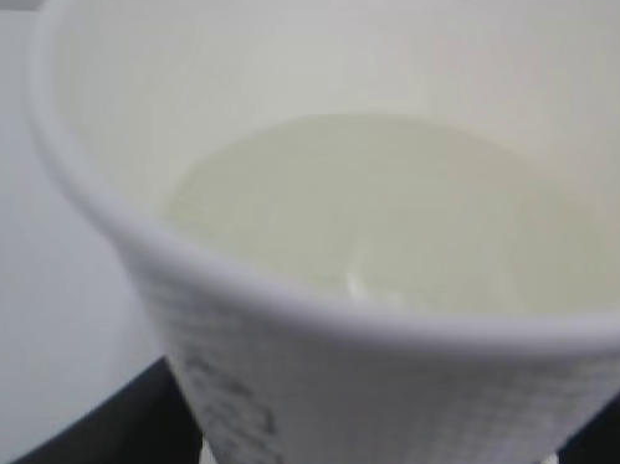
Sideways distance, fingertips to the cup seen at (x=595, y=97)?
35 millimeters to the right
